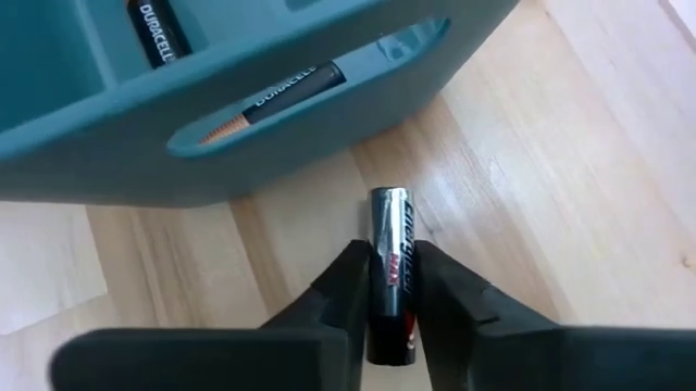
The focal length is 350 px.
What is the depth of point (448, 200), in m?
0.101
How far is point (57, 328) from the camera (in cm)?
9.2
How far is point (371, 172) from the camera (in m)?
0.102
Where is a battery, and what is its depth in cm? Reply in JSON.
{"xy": [389, 261], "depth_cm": 8.8}
